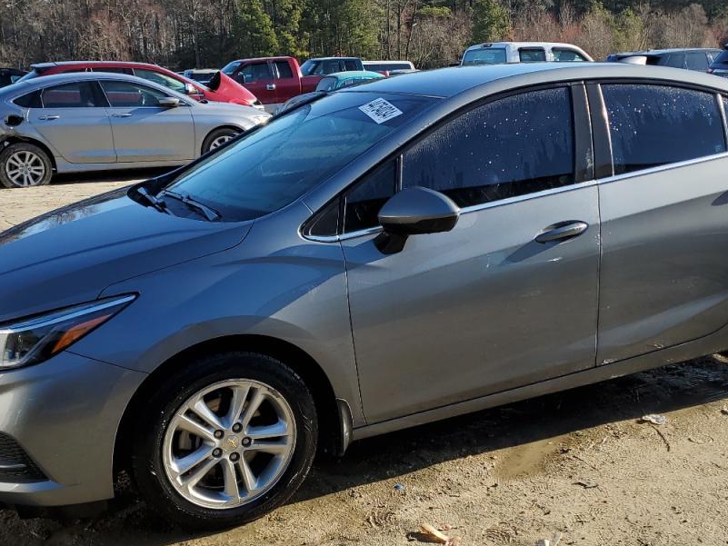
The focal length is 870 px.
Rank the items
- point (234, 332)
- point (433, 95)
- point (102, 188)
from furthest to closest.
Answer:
point (102, 188) > point (433, 95) > point (234, 332)

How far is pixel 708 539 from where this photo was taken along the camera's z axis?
3214mm

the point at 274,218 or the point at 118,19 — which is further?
the point at 118,19

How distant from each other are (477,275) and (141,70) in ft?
48.8

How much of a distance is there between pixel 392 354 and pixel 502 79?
1.39 m

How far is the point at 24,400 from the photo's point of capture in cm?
299

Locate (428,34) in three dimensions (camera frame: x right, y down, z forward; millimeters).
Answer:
(4958, -18283, 67248)

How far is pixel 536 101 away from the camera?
3.92 m

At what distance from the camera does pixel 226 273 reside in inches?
127

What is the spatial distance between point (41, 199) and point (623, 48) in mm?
48341

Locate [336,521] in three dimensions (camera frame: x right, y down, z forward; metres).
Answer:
(-0.11, 0.99, 3.44)

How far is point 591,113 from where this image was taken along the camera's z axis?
400cm

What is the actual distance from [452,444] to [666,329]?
1.15 metres

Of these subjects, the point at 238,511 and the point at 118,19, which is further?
the point at 118,19

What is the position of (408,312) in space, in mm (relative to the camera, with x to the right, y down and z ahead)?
(177, 155, 3460)

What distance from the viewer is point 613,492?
11.8 feet

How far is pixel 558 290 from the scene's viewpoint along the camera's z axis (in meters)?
3.75

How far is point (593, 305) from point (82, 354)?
2166 mm

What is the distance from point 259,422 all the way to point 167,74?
1430 cm

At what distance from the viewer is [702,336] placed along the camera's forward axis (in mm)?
4241

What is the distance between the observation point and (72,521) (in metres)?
3.48

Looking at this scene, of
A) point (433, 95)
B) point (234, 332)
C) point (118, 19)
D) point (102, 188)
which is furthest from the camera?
point (118, 19)

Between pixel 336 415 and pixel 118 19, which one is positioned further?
pixel 118 19
